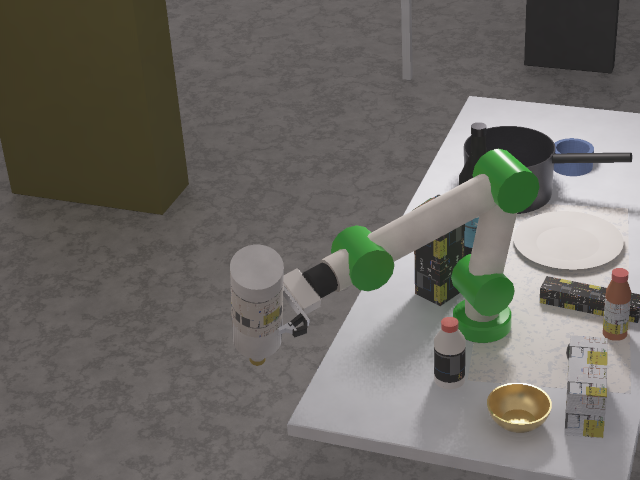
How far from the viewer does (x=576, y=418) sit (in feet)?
6.908

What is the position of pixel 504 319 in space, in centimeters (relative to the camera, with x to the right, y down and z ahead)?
(34.6, 14.9, 235.8)

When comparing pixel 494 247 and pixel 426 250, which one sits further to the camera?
pixel 426 250

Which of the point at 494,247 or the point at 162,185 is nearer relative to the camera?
the point at 494,247

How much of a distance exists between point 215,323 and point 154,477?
2.120 ft

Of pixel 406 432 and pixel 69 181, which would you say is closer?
pixel 406 432

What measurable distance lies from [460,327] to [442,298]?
0.371 ft

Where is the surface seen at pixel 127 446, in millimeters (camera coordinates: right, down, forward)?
(-494, 530, 3220)

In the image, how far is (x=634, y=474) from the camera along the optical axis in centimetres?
303.5

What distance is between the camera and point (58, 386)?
3444 millimetres

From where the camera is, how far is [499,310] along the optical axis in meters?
2.333

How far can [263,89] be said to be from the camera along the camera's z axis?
4961 mm

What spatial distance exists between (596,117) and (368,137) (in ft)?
5.113

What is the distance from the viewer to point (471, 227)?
99.79 inches

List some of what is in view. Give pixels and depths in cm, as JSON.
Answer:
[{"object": "box", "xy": [581, 297], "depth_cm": 240.7}]

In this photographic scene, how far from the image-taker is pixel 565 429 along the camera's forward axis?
2.123 m

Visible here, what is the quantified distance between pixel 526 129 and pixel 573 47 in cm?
219.9

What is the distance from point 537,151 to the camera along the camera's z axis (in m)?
2.834
